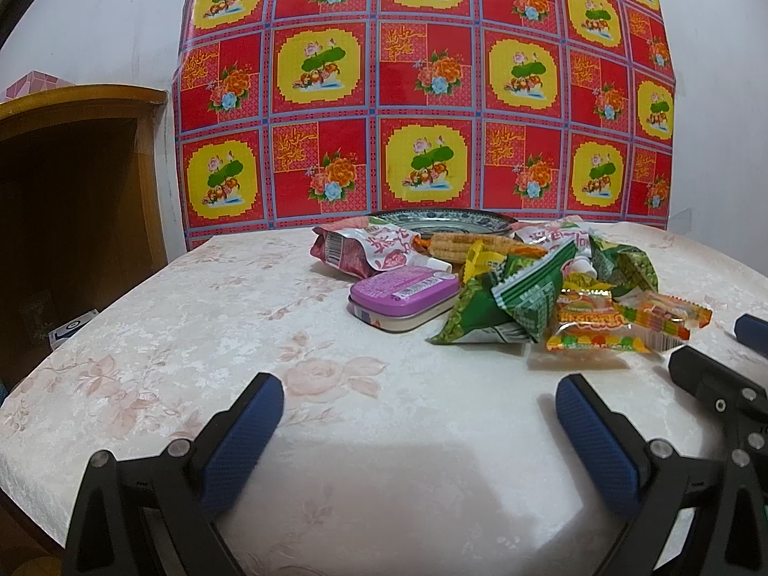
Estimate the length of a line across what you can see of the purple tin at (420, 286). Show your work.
Actual size ~ 5.8 cm
Opposite edges: (360, 305), (456, 276)
Size in the image = sqrt((456 - 360)**2 + (305 - 276)**2) = 100 px
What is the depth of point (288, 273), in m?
0.25
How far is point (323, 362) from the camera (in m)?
0.14
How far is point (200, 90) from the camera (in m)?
0.34
